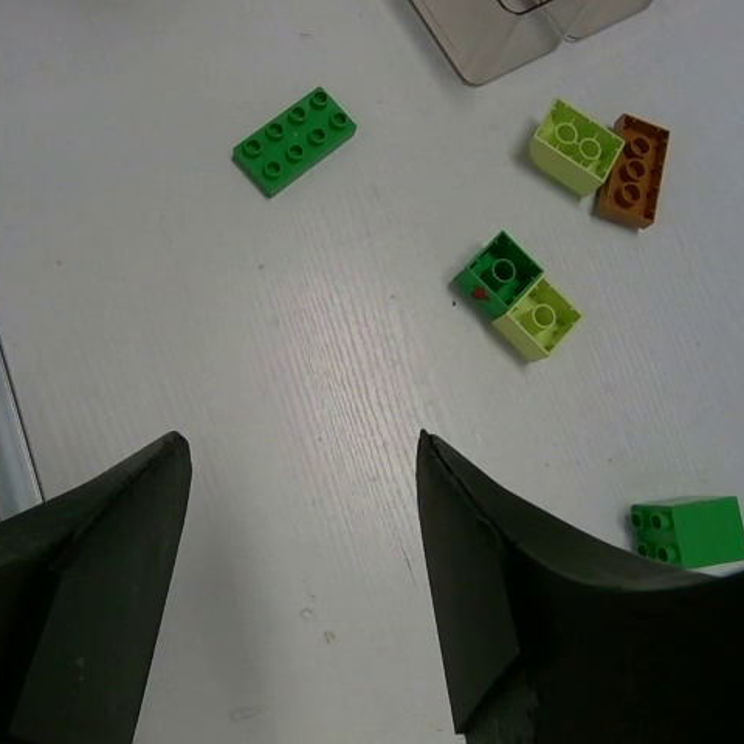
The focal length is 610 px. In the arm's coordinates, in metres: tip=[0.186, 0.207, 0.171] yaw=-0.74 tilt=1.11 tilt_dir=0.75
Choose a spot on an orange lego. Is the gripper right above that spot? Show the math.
Orange lego: pixel (628, 197)
Where the gripper would land: (261, 482)
Gap right in the picture ≈ 0.212 m
Gap up in the picture ≈ 0.169 m
Picture right, in the arm's axes = (cos(yaw), sin(yaw)) = (cos(-0.74), sin(-0.74)) = (0.738, -0.674)
Picture up, in the arm's axes = (-sin(yaw), cos(yaw)) = (0.674, 0.738)
Move = gap right × picture right + gap up × picture up = 0.212 × (0.738, -0.674) + 0.169 × (0.674, 0.738) = (0.270, -0.018) m
New position = tip + move = (0.186, 0.207) + (0.270, -0.018) = (0.456, 0.189) m
Distance to move = √(0.270² + (-0.018)²) = 0.271 m
Lined up (within 0.02 m)? 0.271 ≥ 0.02, so no
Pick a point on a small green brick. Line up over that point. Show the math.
Small green brick: pixel (315, 124)
Where the gripper would land: (261, 482)
Gap right in the picture ≈ 0.023 m
Gap up in the picture ≈ 0.194 m
Picture right, in the arm's axes = (cos(yaw), sin(yaw)) = (cos(-0.74), sin(-0.74)) = (0.738, -0.674)
Picture up, in the arm's axes = (-sin(yaw), cos(yaw)) = (0.674, 0.738)
Move = gap right × picture right + gap up × picture up = 0.023 × (0.738, -0.674) + 0.194 × (0.674, 0.738) = (0.148, 0.128) m
New position = tip + move = (0.186, 0.207) + (0.148, 0.128) = (0.334, 0.335) m
Distance to move = √(0.148² + 0.128²) = 0.196 m
Already lined up (within 0.02 m)? 0.196 ≥ 0.02, so no
